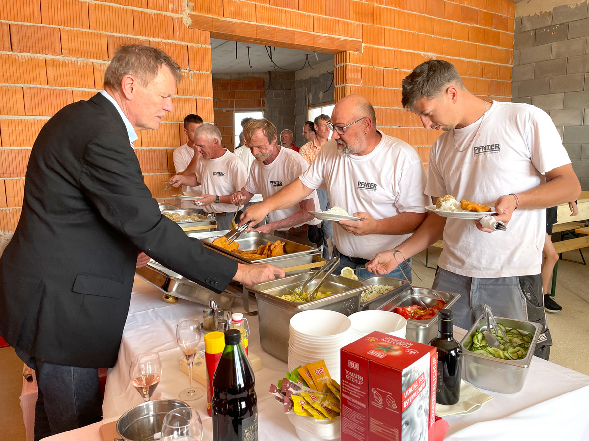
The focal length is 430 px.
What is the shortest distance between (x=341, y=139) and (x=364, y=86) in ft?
9.75

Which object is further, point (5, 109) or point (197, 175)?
point (197, 175)

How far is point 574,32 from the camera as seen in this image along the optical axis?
5.34m

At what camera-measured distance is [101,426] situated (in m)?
0.98

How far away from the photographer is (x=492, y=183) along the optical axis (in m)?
1.73

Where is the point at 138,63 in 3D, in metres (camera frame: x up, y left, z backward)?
(0.51, 0.51, -1.40)

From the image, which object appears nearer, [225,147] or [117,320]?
[117,320]

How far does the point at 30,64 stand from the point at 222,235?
223 cm

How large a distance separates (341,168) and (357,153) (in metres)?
0.13

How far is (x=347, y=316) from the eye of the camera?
44.7 inches

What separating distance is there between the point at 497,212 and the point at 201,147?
259 centimetres

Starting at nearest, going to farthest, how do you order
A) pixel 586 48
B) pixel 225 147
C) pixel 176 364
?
pixel 176 364
pixel 586 48
pixel 225 147

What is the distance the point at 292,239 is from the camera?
10.7 feet

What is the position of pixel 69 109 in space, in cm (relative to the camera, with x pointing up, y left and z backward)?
(36, 72, -137)

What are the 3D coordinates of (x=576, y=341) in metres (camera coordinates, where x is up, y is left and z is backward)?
(-0.89, -2.06, -3.12)

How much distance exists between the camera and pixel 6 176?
128 inches

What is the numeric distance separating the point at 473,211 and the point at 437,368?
0.82 metres

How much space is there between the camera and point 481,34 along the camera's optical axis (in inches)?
226

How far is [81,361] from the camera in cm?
141

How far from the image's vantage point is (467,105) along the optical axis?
1764mm

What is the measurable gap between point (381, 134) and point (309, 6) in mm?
2761

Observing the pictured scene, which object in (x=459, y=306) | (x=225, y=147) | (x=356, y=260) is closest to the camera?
(x=459, y=306)

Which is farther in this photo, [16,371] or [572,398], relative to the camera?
[16,371]
